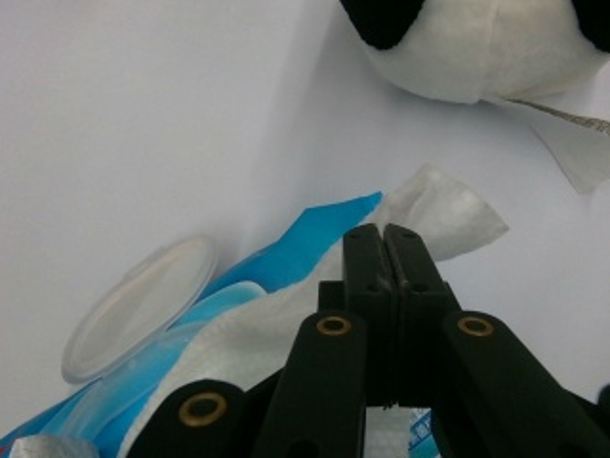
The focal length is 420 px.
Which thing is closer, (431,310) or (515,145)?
(431,310)

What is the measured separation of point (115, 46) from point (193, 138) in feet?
0.33

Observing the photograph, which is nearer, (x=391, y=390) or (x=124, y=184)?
(x=391, y=390)

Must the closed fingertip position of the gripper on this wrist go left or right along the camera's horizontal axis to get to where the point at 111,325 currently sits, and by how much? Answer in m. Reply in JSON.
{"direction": "left", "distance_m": 0.109}

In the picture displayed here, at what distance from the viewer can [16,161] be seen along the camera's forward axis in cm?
31.1

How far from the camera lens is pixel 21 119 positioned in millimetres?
318

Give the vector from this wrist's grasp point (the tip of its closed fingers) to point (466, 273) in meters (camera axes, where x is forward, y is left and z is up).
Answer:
(0.100, -0.066, -0.016)

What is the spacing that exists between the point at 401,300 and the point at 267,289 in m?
0.09

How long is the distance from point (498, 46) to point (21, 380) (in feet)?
1.06

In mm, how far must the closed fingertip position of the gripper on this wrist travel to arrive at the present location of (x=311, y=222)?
71

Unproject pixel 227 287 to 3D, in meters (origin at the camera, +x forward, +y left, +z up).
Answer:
(0.170, 0.031, -0.023)

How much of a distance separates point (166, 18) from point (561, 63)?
0.26 meters

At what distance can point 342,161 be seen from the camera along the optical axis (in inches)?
9.67

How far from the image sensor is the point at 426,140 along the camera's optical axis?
234 millimetres

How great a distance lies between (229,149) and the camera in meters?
0.27

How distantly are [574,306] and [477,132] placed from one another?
0.346ft

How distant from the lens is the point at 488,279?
209 mm

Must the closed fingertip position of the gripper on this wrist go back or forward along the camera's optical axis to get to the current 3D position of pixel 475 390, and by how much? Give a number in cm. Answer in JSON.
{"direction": "back", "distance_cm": 5.6}

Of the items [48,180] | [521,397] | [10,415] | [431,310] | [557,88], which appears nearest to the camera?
[521,397]

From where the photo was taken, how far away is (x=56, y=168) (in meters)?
0.30

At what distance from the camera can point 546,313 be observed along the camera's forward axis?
0.649 feet

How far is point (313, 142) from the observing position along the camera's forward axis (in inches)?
9.98

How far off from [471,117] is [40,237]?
0.944ft

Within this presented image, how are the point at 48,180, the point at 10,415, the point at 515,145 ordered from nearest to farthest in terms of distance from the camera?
the point at 515,145, the point at 10,415, the point at 48,180

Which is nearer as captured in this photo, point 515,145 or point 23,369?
point 515,145

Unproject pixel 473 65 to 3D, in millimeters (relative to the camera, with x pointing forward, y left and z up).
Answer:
(179, -76, 73)

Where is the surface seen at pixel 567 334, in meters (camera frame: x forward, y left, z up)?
(0.194, -0.130, -0.053)
